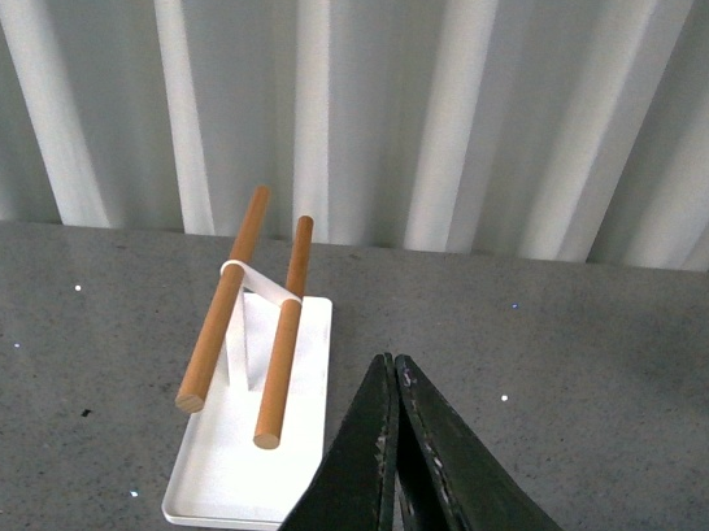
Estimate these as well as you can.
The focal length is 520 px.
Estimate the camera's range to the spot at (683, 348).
around 555 mm
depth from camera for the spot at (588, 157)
around 585 mm
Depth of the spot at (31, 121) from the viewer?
around 574 mm
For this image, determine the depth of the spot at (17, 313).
around 512 mm
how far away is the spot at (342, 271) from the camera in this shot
around 620 mm
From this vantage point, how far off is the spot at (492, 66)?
around 530 mm
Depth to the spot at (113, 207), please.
around 643 mm
